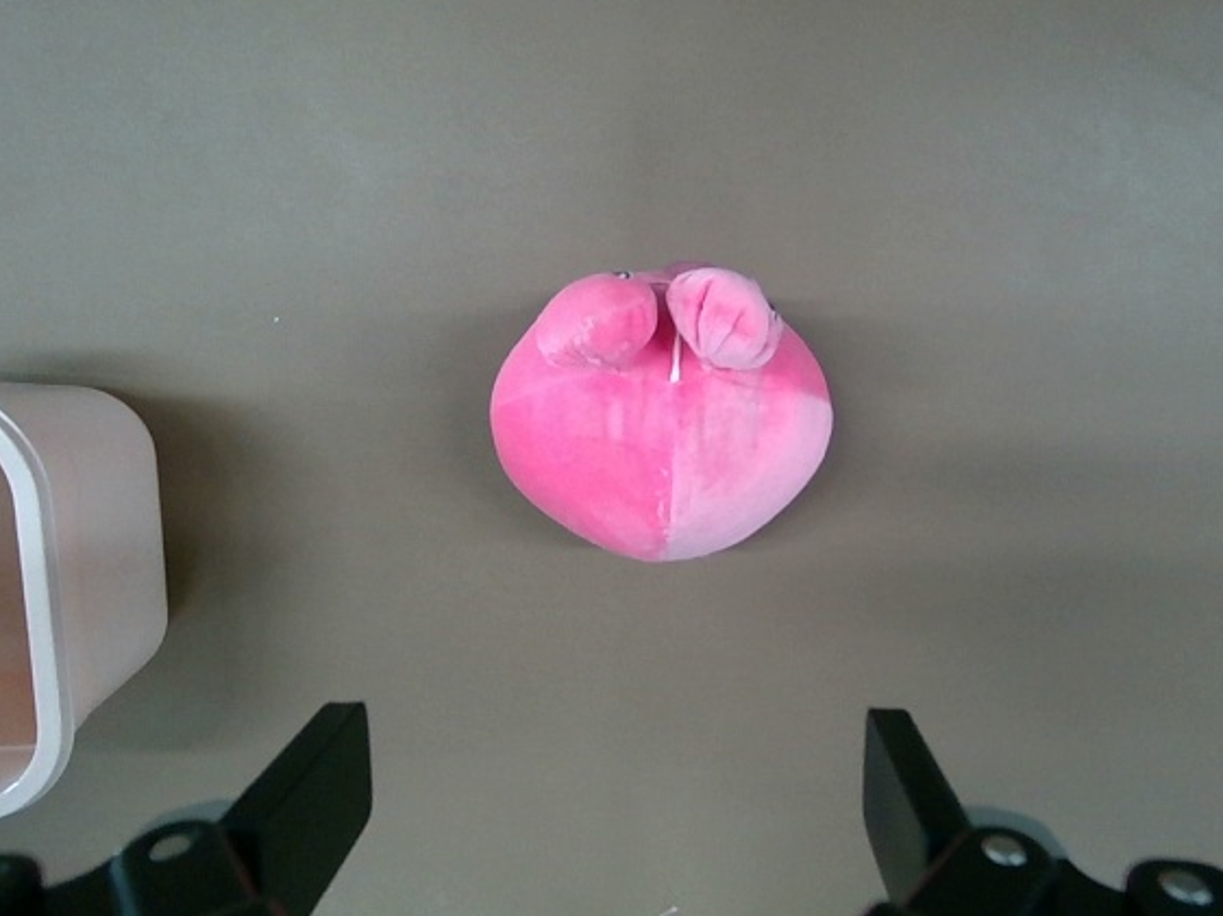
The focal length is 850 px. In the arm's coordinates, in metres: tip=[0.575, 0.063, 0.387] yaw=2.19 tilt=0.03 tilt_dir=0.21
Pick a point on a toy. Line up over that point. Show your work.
Toy: at (662, 421)
Where the gripper would land: (661, 471)
Offset right in the image ≈ 0.001 m
Offset up in the image ≈ 0.025 m
Image right, in the arm's axes = (cos(yaw), sin(yaw)) = (cos(2.19), sin(2.19)) = (-0.580, 0.814)
Image up, in the arm's axes = (-sin(yaw), cos(yaw)) = (-0.814, -0.580)
Move = offset right × image right + offset up × image up = 0.001 × (-0.580, 0.814) + 0.025 × (-0.814, -0.580) = (-0.021, -0.014) m
Goal = tip + move = (0.575, 0.063) + (-0.021, -0.014) = (0.554, 0.049) m
Distance to move = √((-0.021)² + (-0.014)²) = 0.025 m
Lined up before moving (within 0.02 m)? 0.025 ≥ 0.02, so no
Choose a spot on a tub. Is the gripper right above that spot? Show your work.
Tub: at (68, 553)
Where the gripper would land: (661, 471)
Offset right in the image ≈ -0.309 m
Offset up in the image ≈ -0.043 m
Image right, in the arm's axes = (cos(yaw), sin(yaw)) = (cos(2.19), sin(2.19)) = (-0.580, 0.814)
Image up, in the arm's axes = (-sin(yaw), cos(yaw)) = (-0.814, -0.580)
Move = offset right × image right + offset up × image up = -0.309 × (-0.580, 0.814) + (-0.043) × (-0.814, -0.580) = (0.214, -0.227) m
Goal = tip + move = (0.575, 0.063) + (0.214, -0.227) = (0.789, -0.164) m
Distance to move = √(0.214² + (-0.227)²) = 0.312 m
Lined up (within 0.02 m)? 0.312 ≥ 0.02, so no
